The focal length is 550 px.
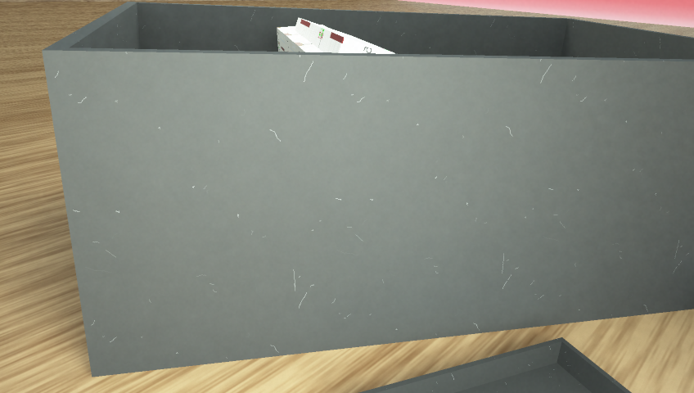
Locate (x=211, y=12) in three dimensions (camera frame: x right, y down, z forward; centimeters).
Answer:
(-16.4, -22.3, 67.2)

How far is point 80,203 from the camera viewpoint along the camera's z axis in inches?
13.19

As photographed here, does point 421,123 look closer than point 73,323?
Yes

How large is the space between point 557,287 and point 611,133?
13.1cm

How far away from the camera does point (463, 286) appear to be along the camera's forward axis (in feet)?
1.411

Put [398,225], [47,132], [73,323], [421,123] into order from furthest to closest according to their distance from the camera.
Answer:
[47,132]
[73,323]
[398,225]
[421,123]

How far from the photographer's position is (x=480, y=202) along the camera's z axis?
0.404 metres

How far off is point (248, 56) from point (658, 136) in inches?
12.22

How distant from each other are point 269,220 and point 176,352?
118mm

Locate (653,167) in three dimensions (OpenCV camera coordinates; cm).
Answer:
(23.8, -2.3, 43.0)

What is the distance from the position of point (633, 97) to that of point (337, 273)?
24.8 cm

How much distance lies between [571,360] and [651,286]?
13.2 cm

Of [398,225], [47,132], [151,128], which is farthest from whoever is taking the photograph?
[47,132]

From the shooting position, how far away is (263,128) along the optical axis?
0.344 meters

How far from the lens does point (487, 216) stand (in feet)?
1.346

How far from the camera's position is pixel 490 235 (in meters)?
0.417

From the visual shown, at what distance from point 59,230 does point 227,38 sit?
0.298 meters

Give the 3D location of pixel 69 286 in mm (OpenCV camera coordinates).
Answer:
(-243, 78, 485)

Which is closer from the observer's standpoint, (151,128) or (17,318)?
(151,128)

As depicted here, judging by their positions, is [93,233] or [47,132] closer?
[93,233]

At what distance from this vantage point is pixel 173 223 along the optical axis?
1.160 ft

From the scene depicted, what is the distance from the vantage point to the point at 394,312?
0.423 metres

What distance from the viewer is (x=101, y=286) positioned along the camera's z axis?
0.359 m
